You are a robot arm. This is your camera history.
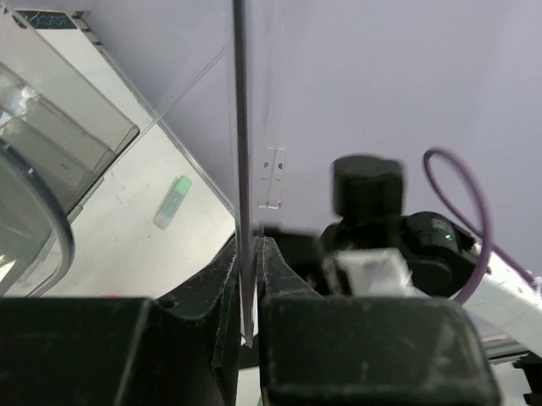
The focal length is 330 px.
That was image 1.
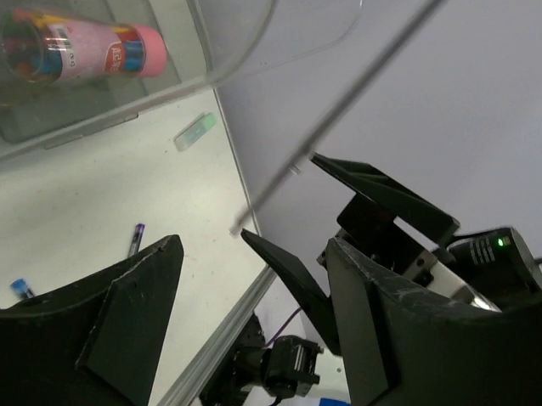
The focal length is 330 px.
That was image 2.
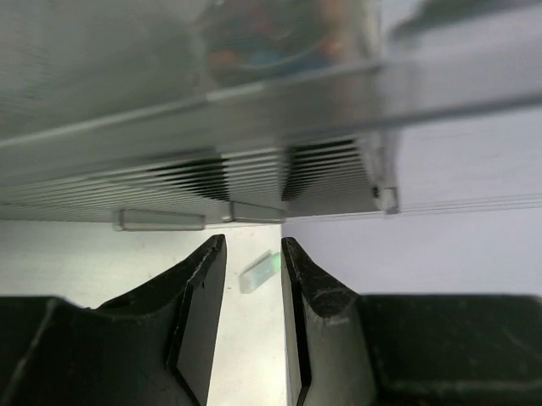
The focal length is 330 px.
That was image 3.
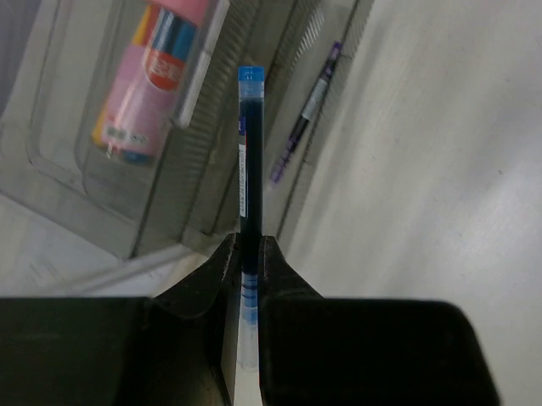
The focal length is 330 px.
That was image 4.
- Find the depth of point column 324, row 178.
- It's about 31.5 cm away.
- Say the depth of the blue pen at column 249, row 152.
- Somewhere near 12.5 cm.
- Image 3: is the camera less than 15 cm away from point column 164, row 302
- yes
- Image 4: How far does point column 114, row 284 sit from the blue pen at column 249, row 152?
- ~34.4 cm
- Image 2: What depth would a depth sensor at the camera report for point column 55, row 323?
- About 6.1 cm from the camera.
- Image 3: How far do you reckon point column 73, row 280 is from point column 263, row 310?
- My estimate is 29.7 cm.
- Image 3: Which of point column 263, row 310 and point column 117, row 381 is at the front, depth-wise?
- Point column 117, row 381, it seems.
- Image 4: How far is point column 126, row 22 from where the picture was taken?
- Point column 126, row 22 sits about 32.1 cm away.
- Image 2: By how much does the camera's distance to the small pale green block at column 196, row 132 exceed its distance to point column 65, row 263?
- 21.5 cm more distance.
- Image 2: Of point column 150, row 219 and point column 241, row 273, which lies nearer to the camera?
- The nearer one is point column 150, row 219.
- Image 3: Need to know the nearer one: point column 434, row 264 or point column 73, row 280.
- point column 73, row 280
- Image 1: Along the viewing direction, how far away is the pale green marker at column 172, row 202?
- About 55.5 cm.
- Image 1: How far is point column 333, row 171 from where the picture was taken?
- 33.6 cm from the camera.
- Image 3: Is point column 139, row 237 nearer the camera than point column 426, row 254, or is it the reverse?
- Point column 139, row 237 is in front.
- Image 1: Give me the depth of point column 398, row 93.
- It's roughly 55.4 cm from the lens.
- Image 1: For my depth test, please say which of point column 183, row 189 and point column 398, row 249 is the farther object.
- Point column 183, row 189.
